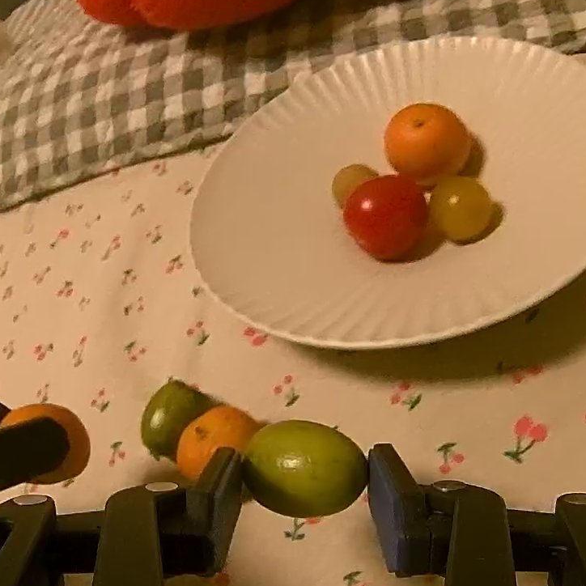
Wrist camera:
[request] To find the red tomato seen at x=387, y=214 in a copy of this photo flipped top-to-bottom, should you look on the right or left?
[reply] right
[request] A shout from the camera bounces off each object. Which of the green fruit seen at x=302, y=469 or the red tomato seen at x=387, y=214 sends its echo back slower?
[reply] the red tomato
